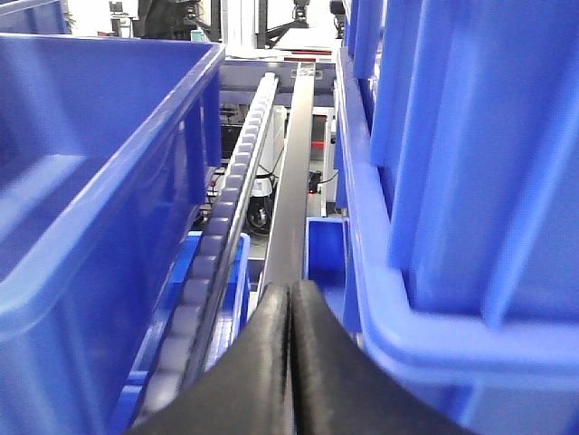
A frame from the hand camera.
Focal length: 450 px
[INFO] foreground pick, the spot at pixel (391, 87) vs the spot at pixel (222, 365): The spot at pixel (222, 365).
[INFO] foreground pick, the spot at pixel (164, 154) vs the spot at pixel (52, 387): The spot at pixel (52, 387).
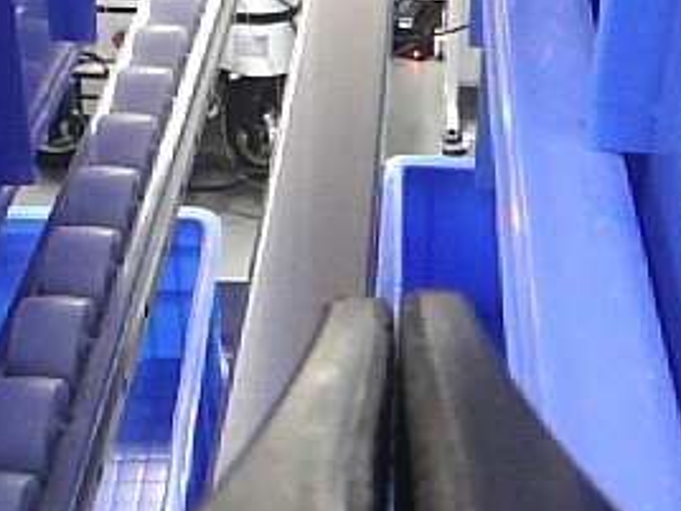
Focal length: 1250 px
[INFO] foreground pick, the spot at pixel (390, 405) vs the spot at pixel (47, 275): The spot at pixel (390, 405).
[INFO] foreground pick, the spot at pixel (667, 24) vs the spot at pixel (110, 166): The spot at pixel (667, 24).
